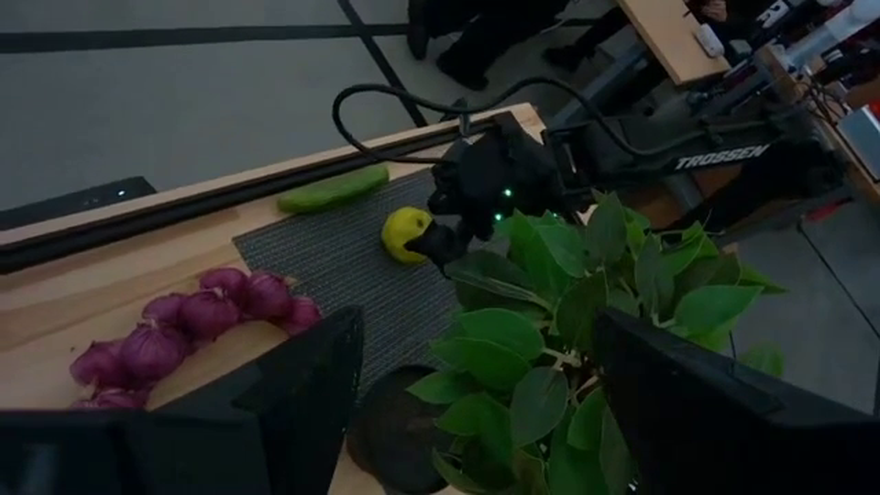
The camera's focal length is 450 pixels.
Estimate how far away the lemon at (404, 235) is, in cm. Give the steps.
Real size ≈ 7.4 cm
Opposite edges: (401, 261), (409, 207)
Size in the image = sqrt((409 - 401)^2 + (261 - 207)^2) = 55 px
Distance from the camera = focal length * real size / size in the image = 450 * 7.4 / 55 = 60.5 cm
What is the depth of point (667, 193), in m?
2.340
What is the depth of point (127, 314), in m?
0.431
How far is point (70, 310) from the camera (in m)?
0.410
